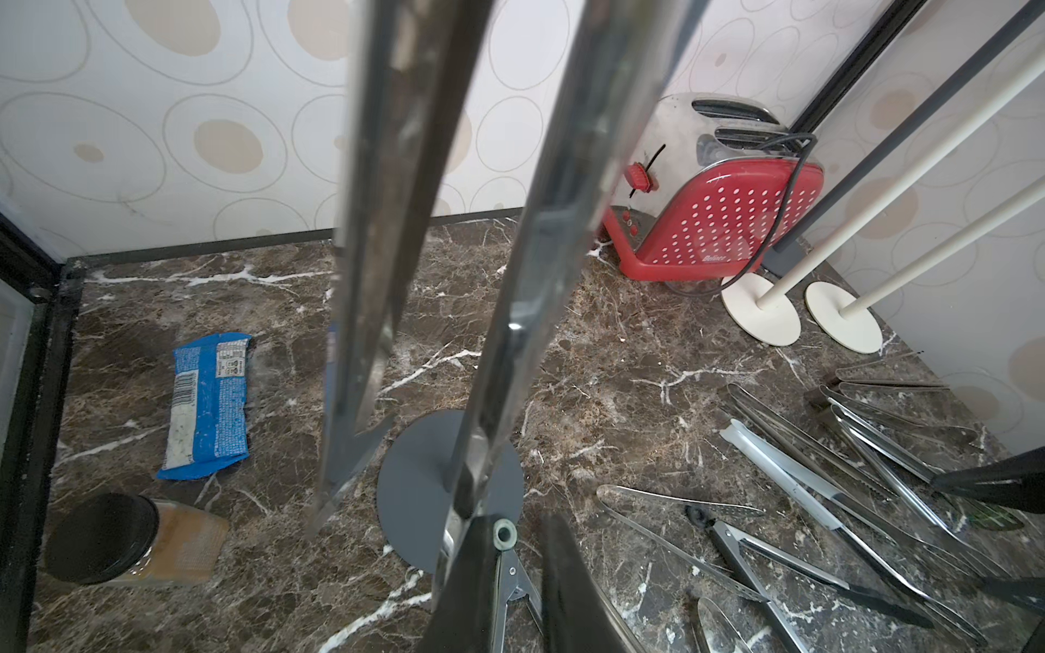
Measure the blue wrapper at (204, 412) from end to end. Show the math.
Real size ~ 12.9 cm
Opposite edges: (202, 477), (207, 336)
Size in pixels = sqrt((207 - 202)**2 + (477 - 336)**2) = 141 px
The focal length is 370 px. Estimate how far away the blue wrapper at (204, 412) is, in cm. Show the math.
Distance from the camera = focal length * real size / size in pixels = 370 * 12.9 / 141 = 33.9 cm
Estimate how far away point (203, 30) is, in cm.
31.4
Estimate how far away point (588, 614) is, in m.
0.063
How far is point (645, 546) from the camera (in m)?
0.368
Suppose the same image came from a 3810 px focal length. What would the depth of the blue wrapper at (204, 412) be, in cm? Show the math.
Distance from the camera = focal length * real size / size in pixels = 3810 * 12.9 / 141 = 348.6 cm
